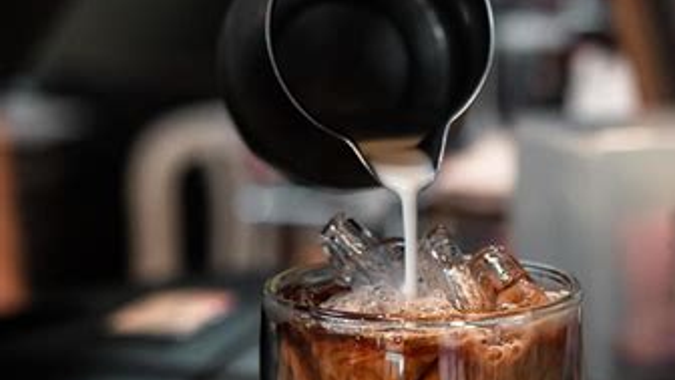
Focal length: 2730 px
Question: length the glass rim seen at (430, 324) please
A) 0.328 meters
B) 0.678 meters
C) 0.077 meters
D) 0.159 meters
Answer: C)

